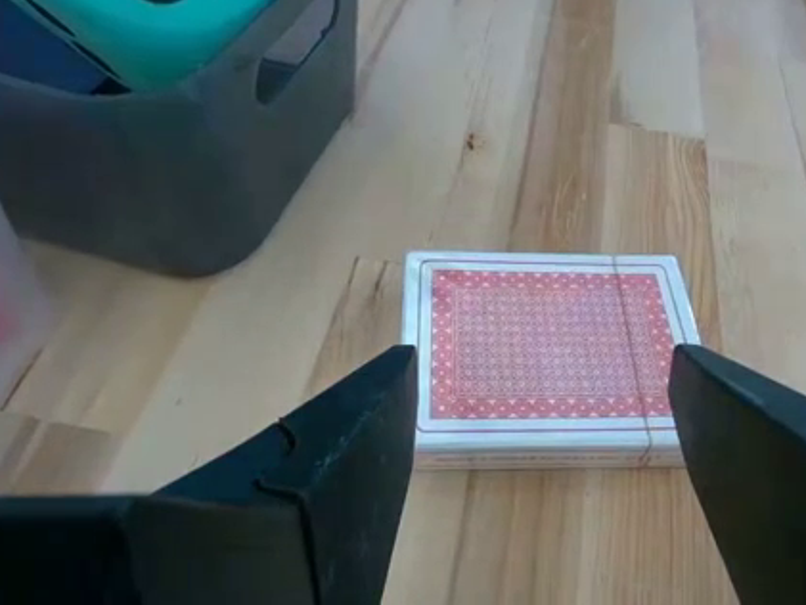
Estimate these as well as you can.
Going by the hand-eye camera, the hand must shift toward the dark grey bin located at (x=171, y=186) up.
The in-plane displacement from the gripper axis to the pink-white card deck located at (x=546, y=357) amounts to 0.4 cm right and 3.2 cm down.
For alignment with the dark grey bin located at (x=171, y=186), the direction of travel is left.
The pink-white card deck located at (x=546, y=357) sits 7.4 cm from the gripper's fingertips.
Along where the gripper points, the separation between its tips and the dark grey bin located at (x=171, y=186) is 7.3 cm.
